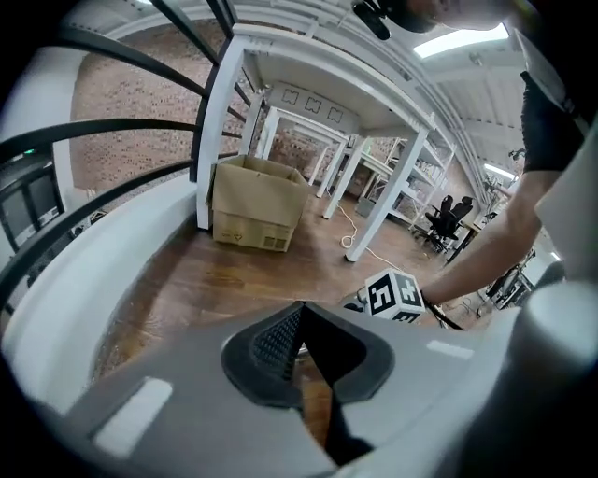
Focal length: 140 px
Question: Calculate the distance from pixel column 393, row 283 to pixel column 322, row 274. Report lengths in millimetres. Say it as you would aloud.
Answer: four hundred fourteen millimetres

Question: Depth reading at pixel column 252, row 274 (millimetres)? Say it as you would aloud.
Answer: four hundred fifty-seven millimetres

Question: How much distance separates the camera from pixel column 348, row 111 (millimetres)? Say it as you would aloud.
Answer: five hundred eighty-one millimetres

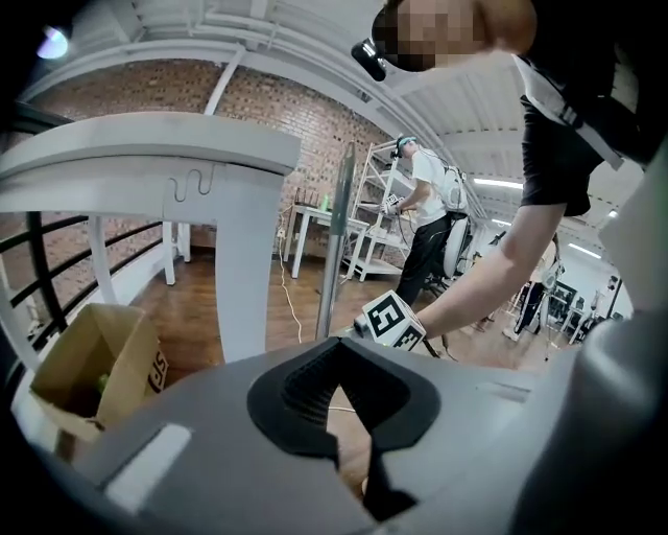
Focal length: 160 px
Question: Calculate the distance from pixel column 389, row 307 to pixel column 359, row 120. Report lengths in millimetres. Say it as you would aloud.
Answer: two thousand five hundred seventy-nine millimetres

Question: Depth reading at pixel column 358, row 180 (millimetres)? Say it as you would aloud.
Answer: two thousand eighty-three millimetres

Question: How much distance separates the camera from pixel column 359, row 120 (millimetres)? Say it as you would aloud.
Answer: one thousand seven hundred thirty-eight millimetres

